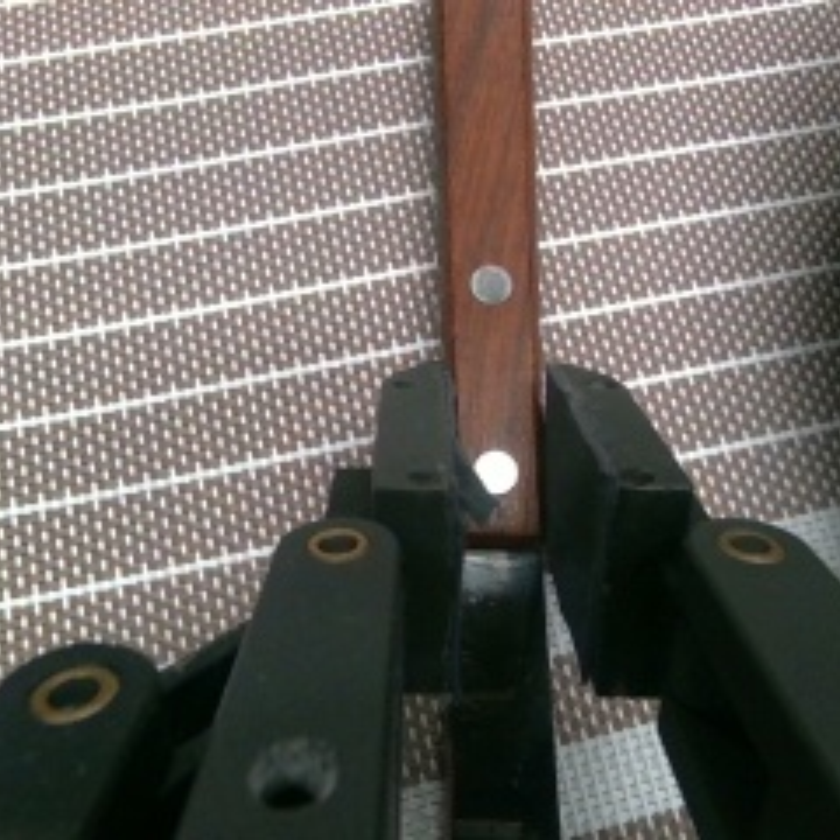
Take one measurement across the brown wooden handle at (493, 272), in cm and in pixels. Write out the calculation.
Real span ≈ 1.2 cm
Edges: (446, 274), (537, 271)
Span in the image = √((537 - 446)² + (274 - 271)²) = 91 px
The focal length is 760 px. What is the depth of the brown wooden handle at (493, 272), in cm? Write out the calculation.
Depth = focal length × real span / span in the image = 760 × 1.2 / 91 = 10.0 cm
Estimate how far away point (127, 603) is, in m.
0.106
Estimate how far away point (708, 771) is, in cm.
7.0
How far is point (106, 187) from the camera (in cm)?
12.3
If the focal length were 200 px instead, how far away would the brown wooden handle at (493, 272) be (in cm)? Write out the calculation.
Depth = focal length × real span / span in the image = 200 × 1.2 / 91 = 2.6 cm
